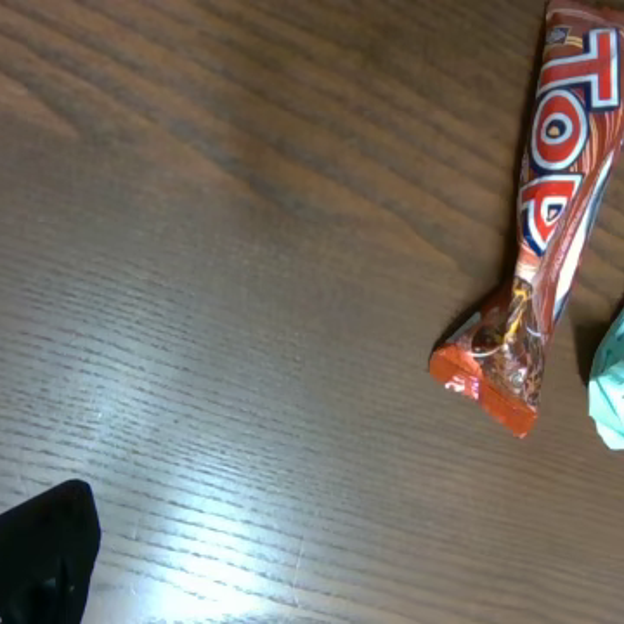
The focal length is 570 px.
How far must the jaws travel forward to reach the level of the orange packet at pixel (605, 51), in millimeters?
167 millimeters.

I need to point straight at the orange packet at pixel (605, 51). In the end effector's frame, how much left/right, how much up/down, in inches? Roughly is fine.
Right by 4 inches, up by 3 inches.

